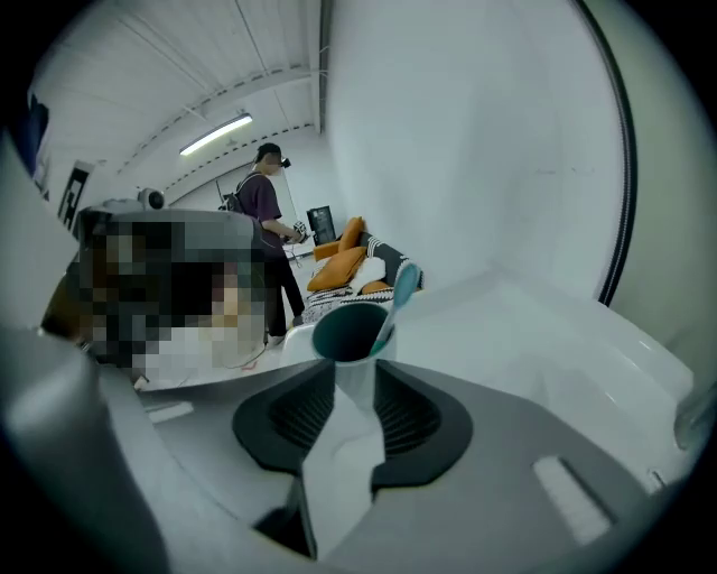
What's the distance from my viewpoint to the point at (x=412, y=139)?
~21.1 inches
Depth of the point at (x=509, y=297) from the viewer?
~11.1 inches
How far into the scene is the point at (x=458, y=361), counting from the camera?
~8.5 inches
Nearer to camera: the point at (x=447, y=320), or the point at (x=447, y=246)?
The point at (x=447, y=320)
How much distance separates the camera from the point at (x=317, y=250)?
~89.9 inches
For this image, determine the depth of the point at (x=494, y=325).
~9.6 inches
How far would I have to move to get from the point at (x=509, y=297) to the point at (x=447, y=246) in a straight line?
~12.6 inches
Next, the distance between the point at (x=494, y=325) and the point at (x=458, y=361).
~4.0 inches
